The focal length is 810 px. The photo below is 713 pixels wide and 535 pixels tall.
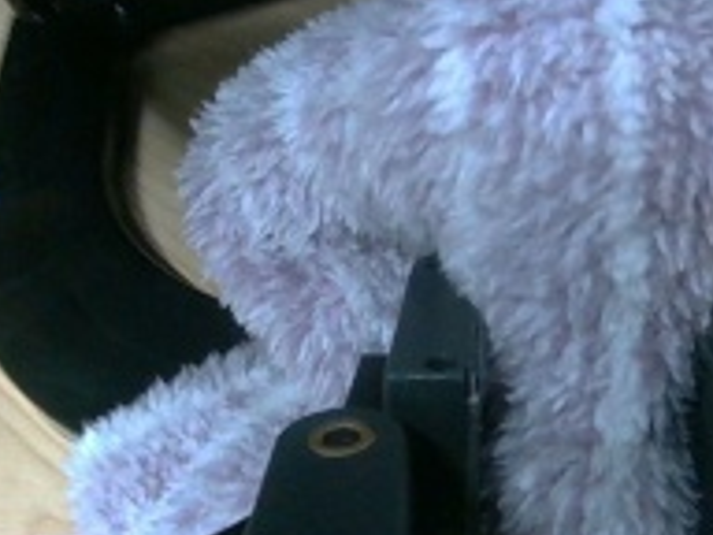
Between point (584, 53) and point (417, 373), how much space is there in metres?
0.043

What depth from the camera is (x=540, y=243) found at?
87 millimetres

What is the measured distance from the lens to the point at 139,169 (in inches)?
9.57

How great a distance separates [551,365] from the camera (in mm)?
84

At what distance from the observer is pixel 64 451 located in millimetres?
182

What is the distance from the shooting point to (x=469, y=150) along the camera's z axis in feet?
0.305

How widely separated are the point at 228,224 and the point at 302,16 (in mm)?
169

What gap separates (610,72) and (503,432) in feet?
0.139

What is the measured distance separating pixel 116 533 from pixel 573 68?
89 mm

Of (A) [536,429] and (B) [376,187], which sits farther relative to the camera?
(B) [376,187]

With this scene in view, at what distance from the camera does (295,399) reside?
12.0 centimetres

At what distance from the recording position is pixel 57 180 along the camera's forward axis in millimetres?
232

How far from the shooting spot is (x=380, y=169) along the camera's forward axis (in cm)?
10.2

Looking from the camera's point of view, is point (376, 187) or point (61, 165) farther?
point (61, 165)

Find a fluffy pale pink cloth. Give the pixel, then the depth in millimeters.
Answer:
(596, 169), 86 millimeters

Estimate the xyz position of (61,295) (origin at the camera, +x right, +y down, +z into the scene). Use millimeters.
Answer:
(-68, 7, 202)

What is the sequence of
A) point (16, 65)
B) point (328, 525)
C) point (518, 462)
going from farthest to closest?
point (16, 65), point (518, 462), point (328, 525)

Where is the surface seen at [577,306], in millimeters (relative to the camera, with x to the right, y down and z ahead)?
(24, 4, 84)
